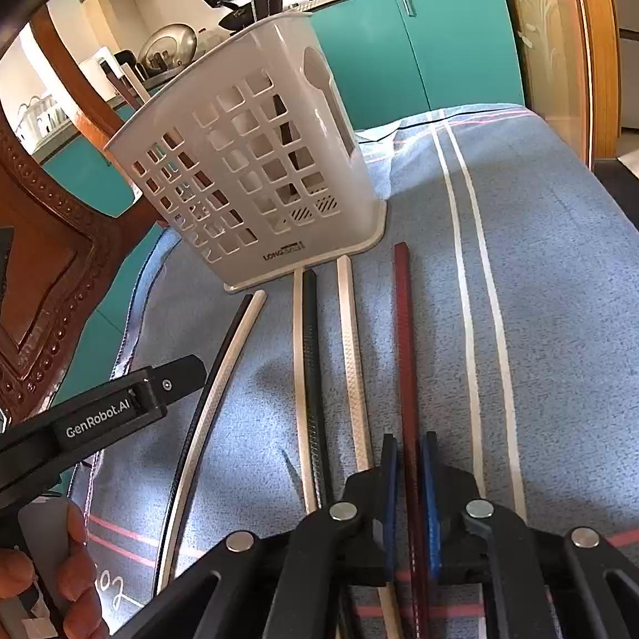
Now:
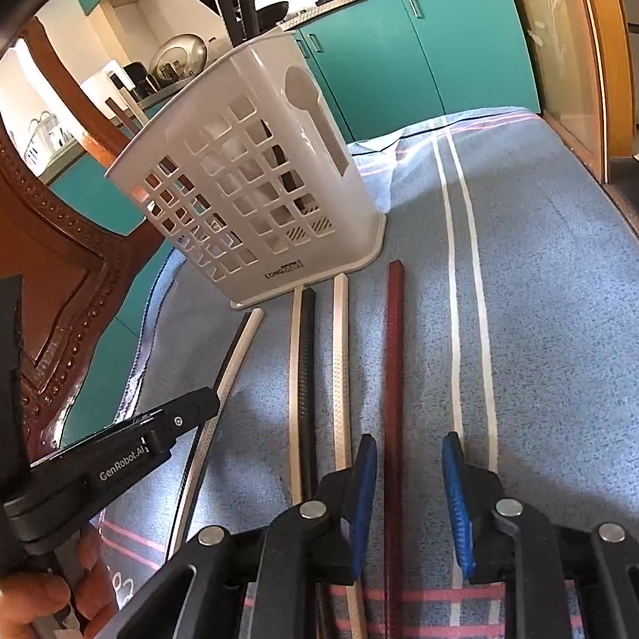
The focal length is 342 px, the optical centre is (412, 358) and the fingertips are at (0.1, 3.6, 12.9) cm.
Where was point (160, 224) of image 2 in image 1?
[158, 201]
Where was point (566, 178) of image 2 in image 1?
[565, 171]
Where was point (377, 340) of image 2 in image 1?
[386, 319]
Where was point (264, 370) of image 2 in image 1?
[263, 352]
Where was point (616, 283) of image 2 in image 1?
[619, 266]
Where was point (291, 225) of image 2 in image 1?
[297, 204]
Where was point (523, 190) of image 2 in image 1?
[524, 180]
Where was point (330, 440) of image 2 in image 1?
[340, 419]
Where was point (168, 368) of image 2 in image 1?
[157, 353]
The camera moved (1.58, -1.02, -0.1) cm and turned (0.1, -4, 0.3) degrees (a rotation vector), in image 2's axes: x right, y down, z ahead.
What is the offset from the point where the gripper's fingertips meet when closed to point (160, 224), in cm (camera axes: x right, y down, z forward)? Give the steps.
Match in image 1: (158, 201)
Lens distortion: too large to triangulate
Estimated depth ≈ 17.2 cm
Right of the camera ≈ -17.1 cm
Down from the camera ≈ -9.1 cm
From the fingertips = (right, down, depth) − fingertips = (-17.1, -9.1, 17.2) − (0.1, 3.6, 12.9) = (-17.2, -12.7, 4.3) cm
Between the fingers? no
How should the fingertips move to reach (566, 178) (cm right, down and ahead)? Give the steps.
Match in image 1: (565, 171)
Lens distortion: too large to triangulate
Estimated depth ≈ 17.4 cm
Right of the camera ≈ 9.5 cm
Down from the camera ≈ -11.1 cm
From the fingertips = (right, down, depth) − fingertips = (9.5, -11.1, 17.4) − (0.1, 3.6, 12.9) = (9.4, -14.7, 4.5) cm
Between the fingers? no
